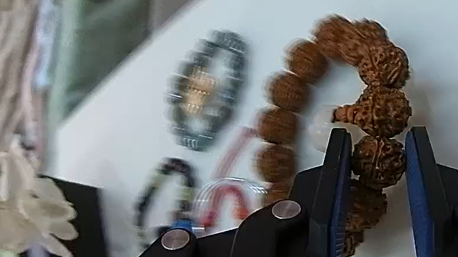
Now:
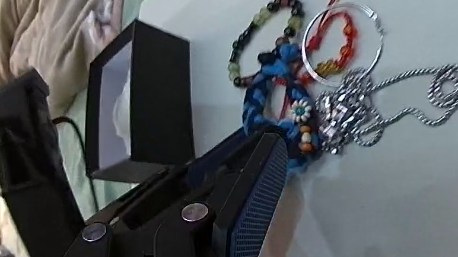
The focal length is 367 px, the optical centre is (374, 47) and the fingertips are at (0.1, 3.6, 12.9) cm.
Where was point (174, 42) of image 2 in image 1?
[80, 191]
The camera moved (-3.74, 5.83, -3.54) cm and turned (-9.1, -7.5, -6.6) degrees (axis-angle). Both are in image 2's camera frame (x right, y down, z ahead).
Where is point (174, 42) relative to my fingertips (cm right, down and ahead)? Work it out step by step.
Match in image 1: (80, 191)
Lens distortion: too large to triangulate
Estimated depth ≈ 28.0 cm
Right of the camera ≈ -17.1 cm
Down from the camera ≈ -0.4 cm
Offset = (right, down, depth) − fingertips = (-17.1, -0.4, 28.0) − (0.1, 3.6, 12.9) = (-17.2, -4.0, 15.1) cm
Between the fingers? no
